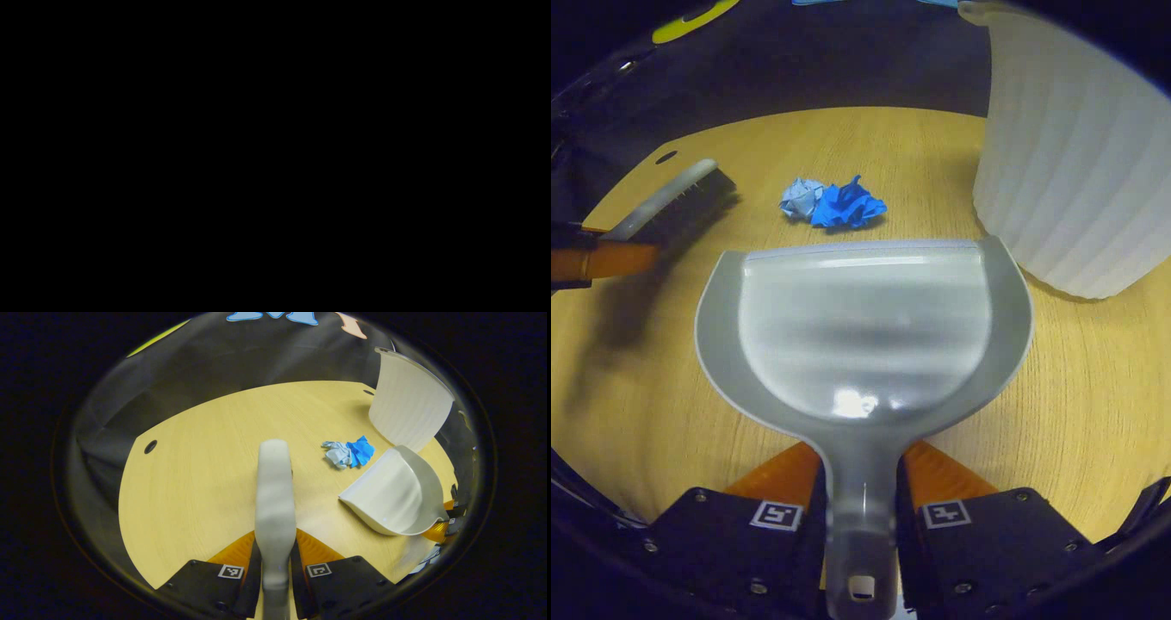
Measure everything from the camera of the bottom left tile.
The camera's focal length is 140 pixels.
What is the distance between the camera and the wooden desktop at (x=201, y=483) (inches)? 8.1 in from the camera.
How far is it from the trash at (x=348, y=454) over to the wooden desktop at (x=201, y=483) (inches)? Around 10.0 in.
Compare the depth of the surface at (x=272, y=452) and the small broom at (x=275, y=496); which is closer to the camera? The small broom at (x=275, y=496) is the nearer one.
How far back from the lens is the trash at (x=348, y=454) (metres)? Somewhere near 0.198 m.
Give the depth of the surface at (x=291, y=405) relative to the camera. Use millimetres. Maybe 329 mm.
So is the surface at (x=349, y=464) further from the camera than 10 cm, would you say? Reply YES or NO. YES
